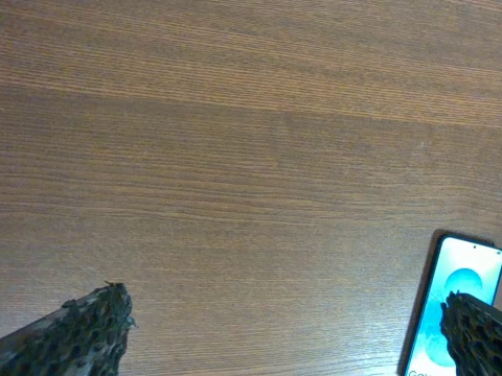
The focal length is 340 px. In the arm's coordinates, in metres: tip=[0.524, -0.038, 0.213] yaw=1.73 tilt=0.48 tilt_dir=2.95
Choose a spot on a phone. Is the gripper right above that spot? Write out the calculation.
Phone: at (468, 260)
Where the gripper would land: (249, 223)
Gap right in the picture ≈ 0.221 m
Gap up in the picture ≈ -0.038 m
Picture right, in the arm's axes = (cos(yaw), sin(yaw)) = (cos(1.73), sin(1.73)) = (-0.159, 0.987)
Picture up, in the arm's axes = (-sin(yaw), cos(yaw)) = (-0.987, -0.159)
Move = gap right × picture right + gap up × picture up = 0.221 × (-0.159, 0.987) + (-0.038) × (-0.987, -0.159) = (0.002, 0.224) m
New position = tip + move = (0.524, -0.038) + (0.002, 0.224) = (0.526, 0.186) m
Distance to move = √(0.002² + 0.224²) = 0.224 m
Lined up (within 0.02 m)? 0.224 ≥ 0.02, so no
